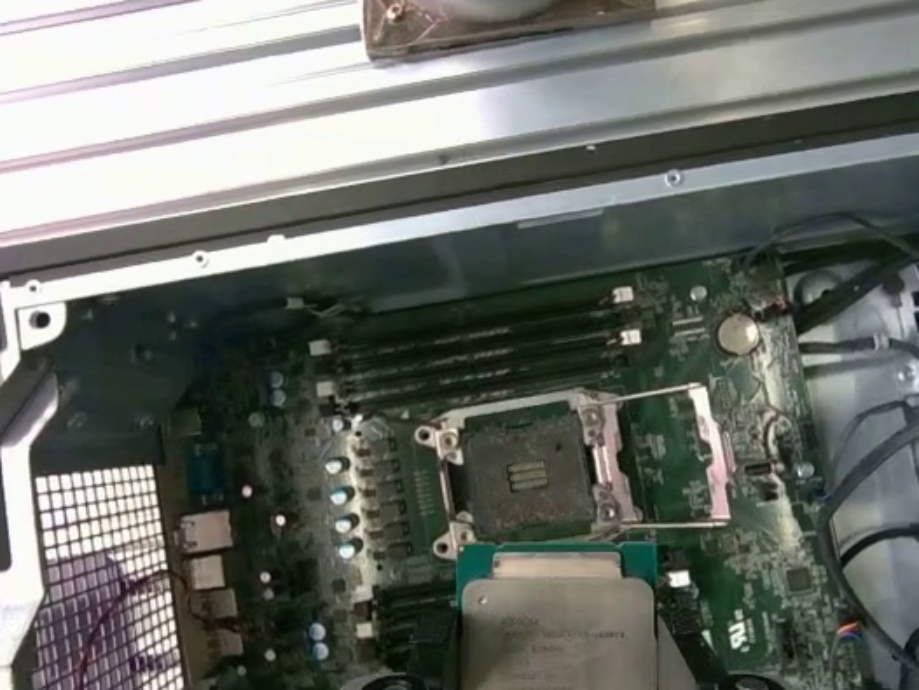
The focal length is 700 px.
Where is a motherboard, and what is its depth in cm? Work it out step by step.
Position in the image: (362, 442)
Endpoints: (183, 549), (820, 477)
Apparent size = √((820 - 183)² + (549 - 477)²) = 641 px
Actual size ≈ 30.2 cm
Distance from the camera = focal length · actual size / apparent size = 700 · 30.2 / 641 = 33.0 cm
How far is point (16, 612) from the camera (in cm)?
20.5
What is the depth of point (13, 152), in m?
0.374
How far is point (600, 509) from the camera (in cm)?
33.3
